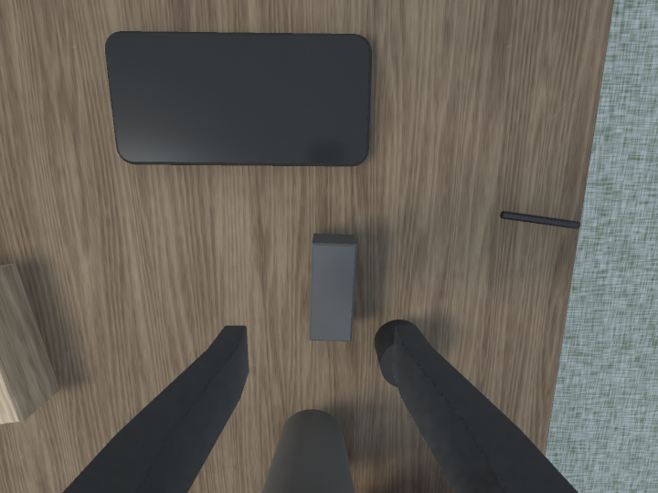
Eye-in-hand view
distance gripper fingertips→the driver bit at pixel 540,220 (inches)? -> 7 in
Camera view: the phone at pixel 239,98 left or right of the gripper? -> left
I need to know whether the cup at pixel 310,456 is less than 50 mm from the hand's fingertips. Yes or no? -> no
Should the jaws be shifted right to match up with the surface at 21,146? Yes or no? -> no
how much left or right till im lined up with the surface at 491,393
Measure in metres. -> right by 0.13 m
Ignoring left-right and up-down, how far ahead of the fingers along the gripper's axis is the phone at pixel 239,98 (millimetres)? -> 94 mm
